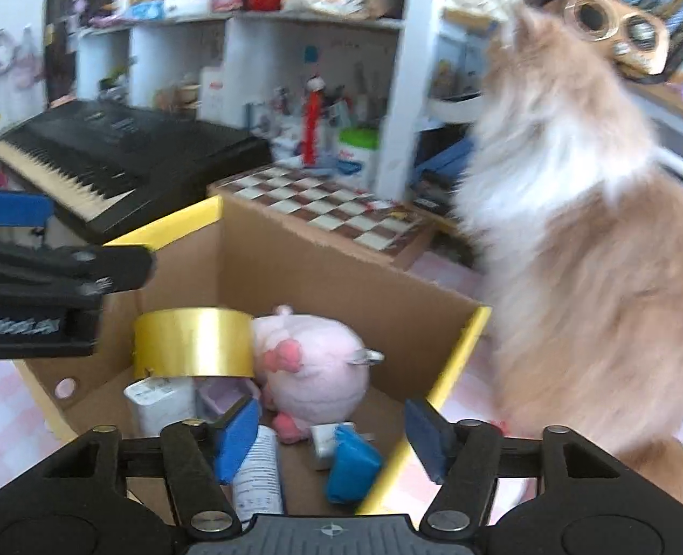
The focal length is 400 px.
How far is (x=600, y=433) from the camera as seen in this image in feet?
0.816

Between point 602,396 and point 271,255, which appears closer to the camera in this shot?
point 602,396

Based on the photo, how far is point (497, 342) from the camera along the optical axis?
320mm

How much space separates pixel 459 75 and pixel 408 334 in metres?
0.597

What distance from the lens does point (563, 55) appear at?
0.773 feet

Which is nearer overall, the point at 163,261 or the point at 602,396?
the point at 602,396

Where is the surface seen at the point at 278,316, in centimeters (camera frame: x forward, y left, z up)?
(30.4, 4.8, -3.0)

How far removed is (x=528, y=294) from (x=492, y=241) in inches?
2.27

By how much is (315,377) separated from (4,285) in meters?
0.191

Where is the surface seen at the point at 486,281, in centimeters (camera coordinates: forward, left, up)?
(35.2, -13.3, -0.2)

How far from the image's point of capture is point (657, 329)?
0.224 m

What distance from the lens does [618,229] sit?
0.242 meters

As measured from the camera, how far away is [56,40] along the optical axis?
1.488 m

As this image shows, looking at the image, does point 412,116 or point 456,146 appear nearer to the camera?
point 412,116

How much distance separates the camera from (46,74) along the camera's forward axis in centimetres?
162.4

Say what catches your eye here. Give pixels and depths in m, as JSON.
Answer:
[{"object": "pink plush toy", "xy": [312, 362], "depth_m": 0.244}, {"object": "white tube", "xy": [258, 476], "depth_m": 0.206}, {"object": "open cardboard box", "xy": [322, 279], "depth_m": 0.301}, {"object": "blue packet", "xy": [351, 468], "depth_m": 0.221}, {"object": "white carton", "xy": [161, 406], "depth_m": 0.214}]

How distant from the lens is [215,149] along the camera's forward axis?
0.632 meters

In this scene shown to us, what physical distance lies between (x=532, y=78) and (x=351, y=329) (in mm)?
238
